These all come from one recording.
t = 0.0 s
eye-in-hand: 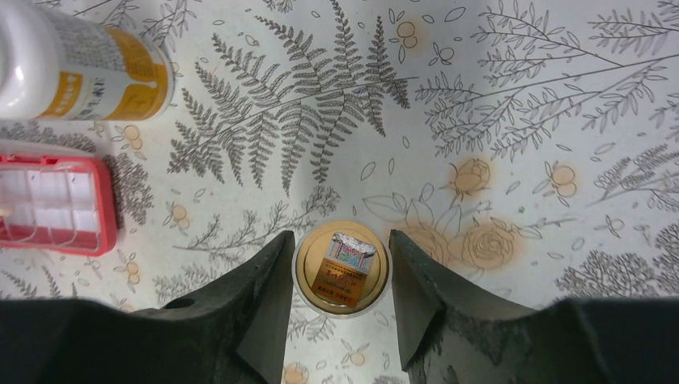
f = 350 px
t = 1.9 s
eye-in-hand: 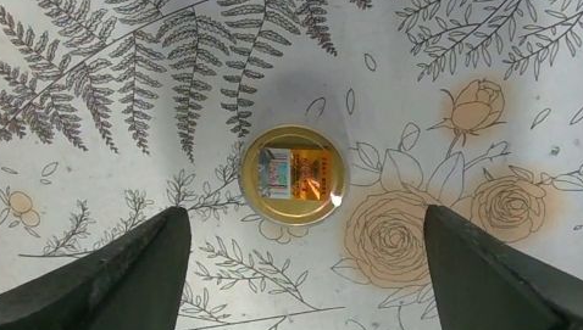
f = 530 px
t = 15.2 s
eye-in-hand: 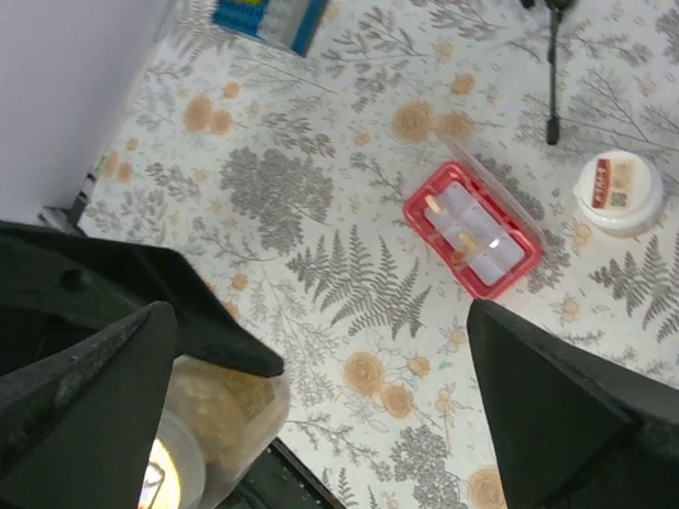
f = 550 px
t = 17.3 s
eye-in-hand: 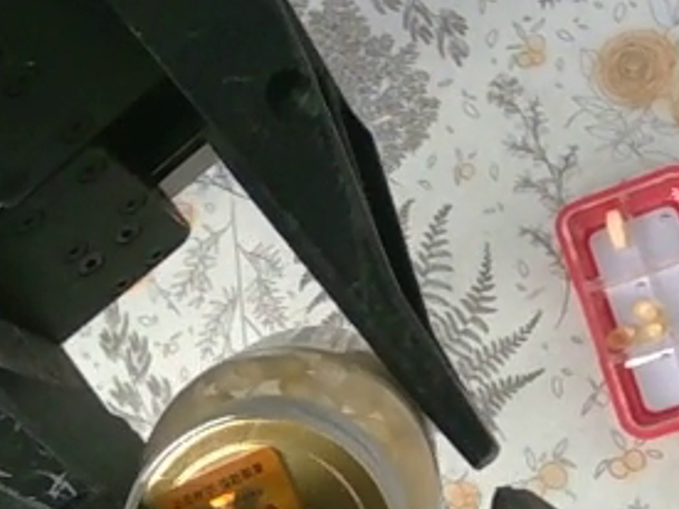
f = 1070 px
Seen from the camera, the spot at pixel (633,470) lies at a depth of 0.47 m.
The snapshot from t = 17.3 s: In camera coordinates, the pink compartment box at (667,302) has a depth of 0.49 m.
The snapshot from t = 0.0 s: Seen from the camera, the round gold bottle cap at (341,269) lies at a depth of 0.14 m.
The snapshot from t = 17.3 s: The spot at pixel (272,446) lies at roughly 0.14 m from the camera.
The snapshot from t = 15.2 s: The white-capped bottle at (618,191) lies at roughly 0.33 m from the camera.
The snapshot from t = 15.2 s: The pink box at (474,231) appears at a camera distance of 0.47 m.
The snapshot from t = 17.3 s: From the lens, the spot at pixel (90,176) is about 0.20 m away.
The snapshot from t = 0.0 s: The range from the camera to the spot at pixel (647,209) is 0.17 m.
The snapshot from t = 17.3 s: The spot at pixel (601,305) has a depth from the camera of 0.49 m.
